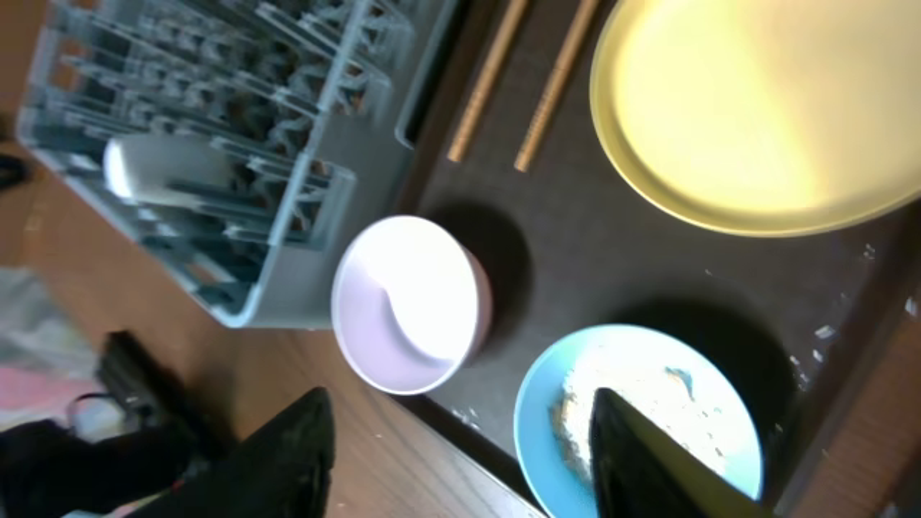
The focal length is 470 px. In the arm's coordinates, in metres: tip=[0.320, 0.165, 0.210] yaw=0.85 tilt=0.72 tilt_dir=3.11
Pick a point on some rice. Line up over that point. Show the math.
Rice: pixel (654, 387)
Spot straight below the gripper: (629, 351)
Offset right in the image ≈ 0.012 m
Offset up in the image ≈ -0.021 m
Image right, in the arm's axes = (cos(yaw), sin(yaw)) = (cos(0.85), sin(0.85)) = (0.660, 0.751)
Image up, in the arm's axes = (-sin(yaw), cos(yaw)) = (-0.751, 0.660)
Move = offset right × image right + offset up × image up = 0.012 × (0.660, 0.751) + (-0.021) × (-0.751, 0.660) = (0.024, -0.005) m
New position = tip + move = (0.320, 0.165) + (0.024, -0.005) = (0.344, 0.160) m
Distance to move = √(0.024² + (-0.005)²) = 0.025 m
Lined up before moving (within 0.02 m)? 0.025 ≥ 0.02, so no
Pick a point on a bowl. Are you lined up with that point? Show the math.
Bowl: pixel (643, 347)
Spot straight below the gripper: (629, 351)
Offset right in the image ≈ 0.009 m
Offset up in the image ≈ 0.004 m
Image right, in the arm's axes = (cos(yaw), sin(yaw)) = (cos(0.85), sin(0.85)) = (0.660, 0.751)
Image up, in the arm's axes = (-sin(yaw), cos(yaw)) = (-0.751, 0.660)
Move = offset right × image right + offset up × image up = 0.009 × (0.660, 0.751) + 0.004 × (-0.751, 0.660) = (0.003, 0.009) m
New position = tip + move = (0.320, 0.165) + (0.003, 0.009) = (0.323, 0.174) m
Distance to move = √(0.003² + 0.009²) = 0.009 m
Lined up (within 0.02 m)? 0.009 < 0.02, so yes
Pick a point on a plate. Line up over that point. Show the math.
Plate: pixel (756, 100)
Spot straight below the gripper: (629, 351)
Offset right in the image ≈ 0.071 m
Offset up in the image ≈ 0.142 m
Image right, in the arm's axes = (cos(yaw), sin(yaw)) = (cos(0.85), sin(0.85)) = (0.660, 0.751)
Image up, in the arm's axes = (-sin(yaw), cos(yaw)) = (-0.751, 0.660)
Move = offset right × image right + offset up × image up = 0.071 × (0.660, 0.751) + 0.142 × (-0.751, 0.660) = (-0.060, 0.147) m
New position = tip + move = (0.320, 0.165) + (-0.060, 0.147) = (0.260, 0.312) m
Distance to move = √((-0.060)² + 0.147²) = 0.159 m
Lined up before moving (within 0.02 m)? 0.159 ≥ 0.02, so no
